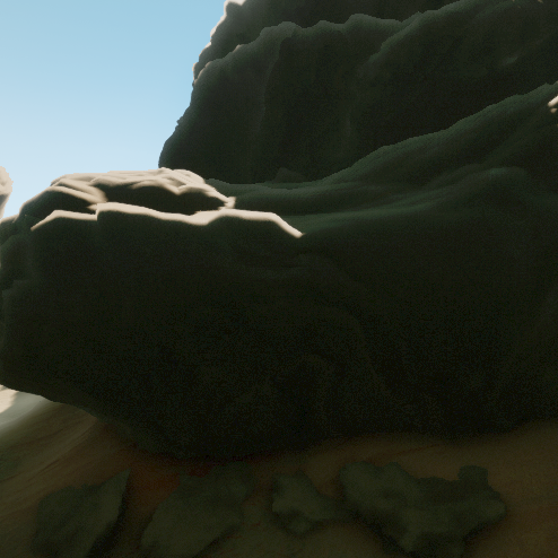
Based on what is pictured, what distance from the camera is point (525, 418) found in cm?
870

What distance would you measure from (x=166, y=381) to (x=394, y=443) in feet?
21.5

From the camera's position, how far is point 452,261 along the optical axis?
7.58 metres

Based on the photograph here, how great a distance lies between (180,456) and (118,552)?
266 cm

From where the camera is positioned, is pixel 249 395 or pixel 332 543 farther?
pixel 249 395

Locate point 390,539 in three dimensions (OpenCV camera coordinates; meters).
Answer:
(2.39, 5.57, 7.53)

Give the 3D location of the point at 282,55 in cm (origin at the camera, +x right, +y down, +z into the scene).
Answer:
(35, -1554, 2537)

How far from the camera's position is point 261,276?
9.27m

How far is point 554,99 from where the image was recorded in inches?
400

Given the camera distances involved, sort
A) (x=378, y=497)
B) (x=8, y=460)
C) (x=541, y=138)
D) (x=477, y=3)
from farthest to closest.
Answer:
(x=477, y=3) → (x=8, y=460) → (x=541, y=138) → (x=378, y=497)

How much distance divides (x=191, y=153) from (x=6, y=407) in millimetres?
23662

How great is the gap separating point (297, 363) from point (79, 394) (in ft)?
22.1

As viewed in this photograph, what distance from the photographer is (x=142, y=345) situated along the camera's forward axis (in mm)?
10128

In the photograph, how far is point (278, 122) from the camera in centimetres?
2585

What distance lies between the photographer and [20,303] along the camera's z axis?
10079 millimetres

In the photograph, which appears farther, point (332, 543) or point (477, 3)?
point (477, 3)

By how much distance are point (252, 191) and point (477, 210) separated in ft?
27.3

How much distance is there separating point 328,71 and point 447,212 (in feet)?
69.5

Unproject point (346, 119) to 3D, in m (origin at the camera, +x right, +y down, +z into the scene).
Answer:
(4.95, -11.60, 26.10)

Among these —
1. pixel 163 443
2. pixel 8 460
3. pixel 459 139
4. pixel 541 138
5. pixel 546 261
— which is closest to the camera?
pixel 546 261

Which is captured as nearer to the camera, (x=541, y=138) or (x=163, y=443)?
(x=541, y=138)

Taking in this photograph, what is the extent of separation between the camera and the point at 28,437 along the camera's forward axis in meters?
16.9

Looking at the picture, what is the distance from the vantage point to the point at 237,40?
49.4m
